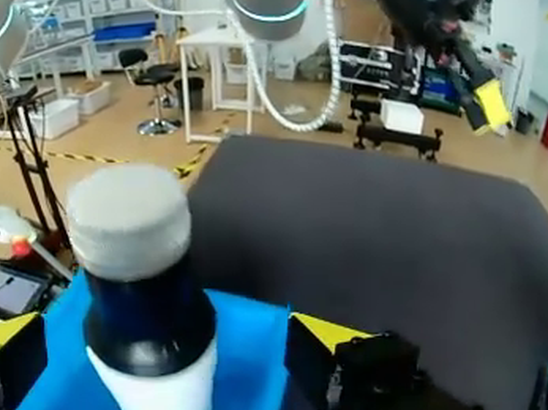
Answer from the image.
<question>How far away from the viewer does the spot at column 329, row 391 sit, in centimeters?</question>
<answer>Around 7.9 cm.</answer>
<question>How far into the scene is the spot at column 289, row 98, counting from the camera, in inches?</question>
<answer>Around 125.1 in.</answer>
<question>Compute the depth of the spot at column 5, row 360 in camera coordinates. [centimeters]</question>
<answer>Its depth is about 6.2 cm.</answer>
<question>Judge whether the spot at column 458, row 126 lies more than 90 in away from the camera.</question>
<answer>yes</answer>
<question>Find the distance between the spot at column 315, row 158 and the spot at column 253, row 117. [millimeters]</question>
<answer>Looks like 2275 mm.</answer>
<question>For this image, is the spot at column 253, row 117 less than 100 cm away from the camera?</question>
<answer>no</answer>
